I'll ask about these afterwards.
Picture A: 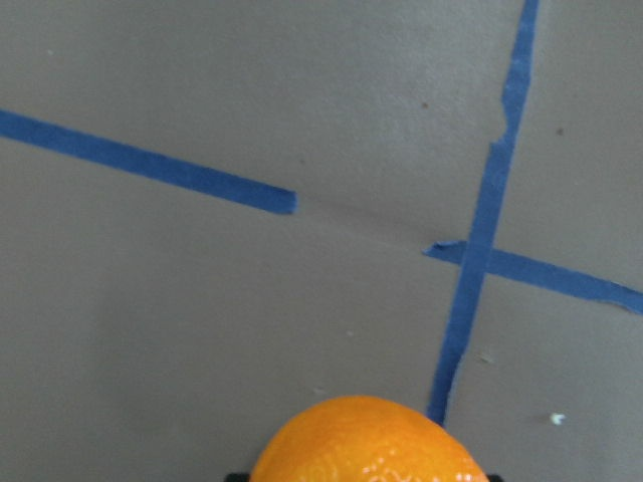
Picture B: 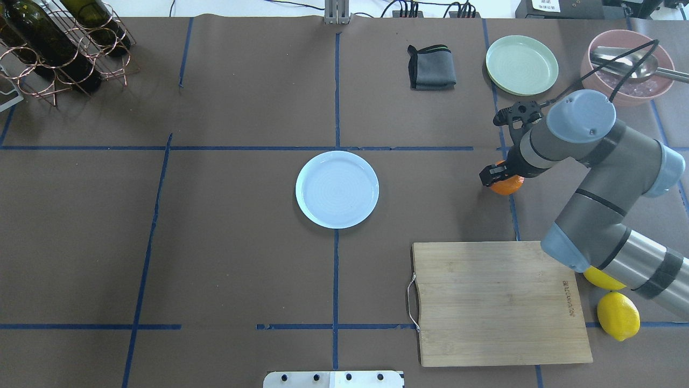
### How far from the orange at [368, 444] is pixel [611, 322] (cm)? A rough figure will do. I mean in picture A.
around 11 cm

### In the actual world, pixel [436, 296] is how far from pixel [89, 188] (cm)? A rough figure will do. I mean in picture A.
around 14 cm

